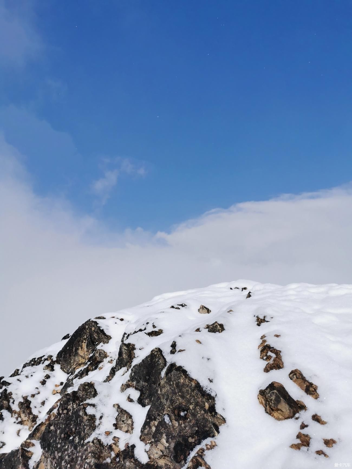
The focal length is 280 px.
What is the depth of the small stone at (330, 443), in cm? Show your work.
Edge pixels: (323, 442), (336, 442)
Real size ≈ 32.1 cm
Size in the image = 336 - 323 = 13 px
Depth = focal length * real size / size in the image = 280 * 32.1 / 13 = 691.4 cm
